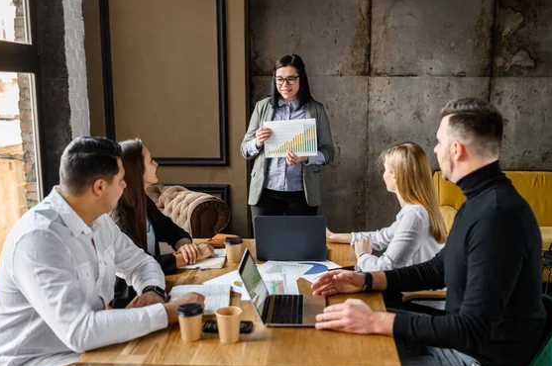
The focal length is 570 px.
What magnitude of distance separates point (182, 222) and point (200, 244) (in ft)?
4.77

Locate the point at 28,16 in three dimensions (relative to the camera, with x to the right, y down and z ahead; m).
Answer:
(-1.69, -1.14, 3.84)

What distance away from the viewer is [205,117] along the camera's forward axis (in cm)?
452

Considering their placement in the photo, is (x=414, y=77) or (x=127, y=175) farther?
(x=414, y=77)

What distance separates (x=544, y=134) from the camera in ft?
15.4

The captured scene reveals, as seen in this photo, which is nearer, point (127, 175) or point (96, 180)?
point (96, 180)

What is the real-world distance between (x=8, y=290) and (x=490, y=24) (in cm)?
413

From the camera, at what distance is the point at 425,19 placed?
457 centimetres

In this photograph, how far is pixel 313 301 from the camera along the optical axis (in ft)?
6.43

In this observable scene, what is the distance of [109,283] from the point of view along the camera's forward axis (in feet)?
6.70

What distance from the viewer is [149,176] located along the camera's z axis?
2.59 meters

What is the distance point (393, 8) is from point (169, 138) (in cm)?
210

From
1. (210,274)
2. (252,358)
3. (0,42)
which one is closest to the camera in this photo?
(252,358)

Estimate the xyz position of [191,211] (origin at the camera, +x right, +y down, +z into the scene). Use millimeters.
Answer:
(-584, 196, 3915)

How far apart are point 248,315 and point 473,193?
2.69 feet

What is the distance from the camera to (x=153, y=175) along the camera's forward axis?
2618mm

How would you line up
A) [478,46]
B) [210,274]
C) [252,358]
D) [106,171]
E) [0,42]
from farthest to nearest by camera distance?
[478,46], [0,42], [210,274], [106,171], [252,358]

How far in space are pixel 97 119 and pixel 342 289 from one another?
309 cm

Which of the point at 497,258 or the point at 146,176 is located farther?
the point at 146,176

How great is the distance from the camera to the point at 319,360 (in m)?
1.54

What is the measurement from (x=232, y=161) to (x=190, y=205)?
2.40 ft

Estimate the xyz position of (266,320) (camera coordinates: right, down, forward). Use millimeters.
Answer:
(-32, 438, 1796)

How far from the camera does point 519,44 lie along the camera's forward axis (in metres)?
4.58
